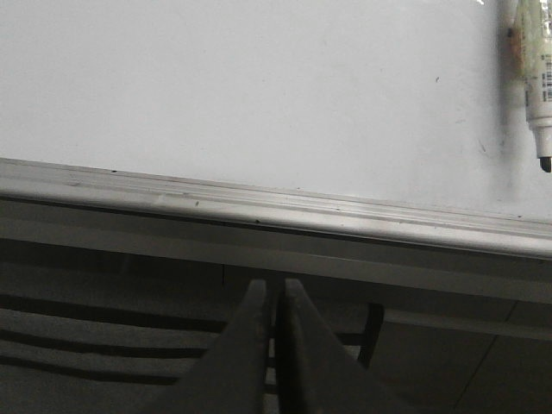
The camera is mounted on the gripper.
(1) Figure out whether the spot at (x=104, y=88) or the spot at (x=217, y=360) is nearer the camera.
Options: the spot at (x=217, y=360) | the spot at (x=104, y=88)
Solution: the spot at (x=217, y=360)
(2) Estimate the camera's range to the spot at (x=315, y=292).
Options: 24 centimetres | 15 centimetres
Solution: 24 centimetres
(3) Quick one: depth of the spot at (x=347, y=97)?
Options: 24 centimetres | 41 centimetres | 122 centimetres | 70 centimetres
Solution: 24 centimetres
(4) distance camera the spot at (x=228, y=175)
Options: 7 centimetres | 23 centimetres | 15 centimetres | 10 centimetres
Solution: 23 centimetres
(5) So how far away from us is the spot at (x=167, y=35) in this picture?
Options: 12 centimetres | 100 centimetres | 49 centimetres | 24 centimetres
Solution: 24 centimetres
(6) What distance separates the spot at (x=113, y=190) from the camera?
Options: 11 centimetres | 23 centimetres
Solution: 23 centimetres
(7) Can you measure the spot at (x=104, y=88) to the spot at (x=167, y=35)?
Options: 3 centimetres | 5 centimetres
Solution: 5 centimetres
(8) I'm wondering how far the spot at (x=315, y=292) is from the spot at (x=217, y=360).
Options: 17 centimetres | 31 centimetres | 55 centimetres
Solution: 17 centimetres
